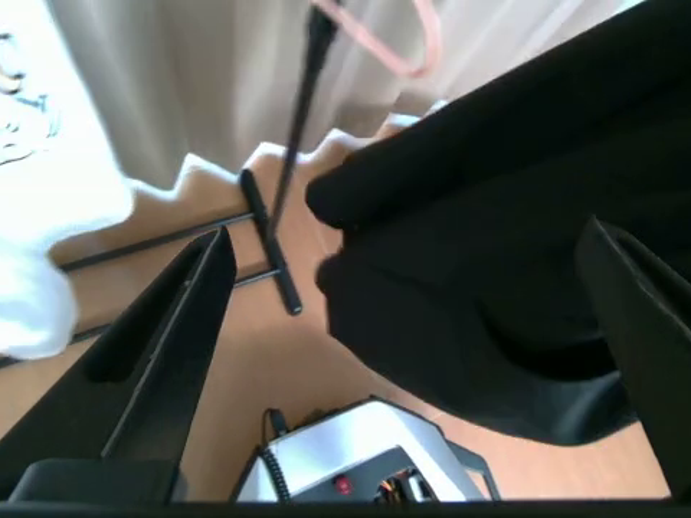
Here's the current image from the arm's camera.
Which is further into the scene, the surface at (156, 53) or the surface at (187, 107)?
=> surface at (187, 107)
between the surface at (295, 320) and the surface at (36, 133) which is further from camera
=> surface at (295, 320)
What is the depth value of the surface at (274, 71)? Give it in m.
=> 1.019
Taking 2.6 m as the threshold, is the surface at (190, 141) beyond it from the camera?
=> no
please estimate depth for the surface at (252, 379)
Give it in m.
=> 1.166
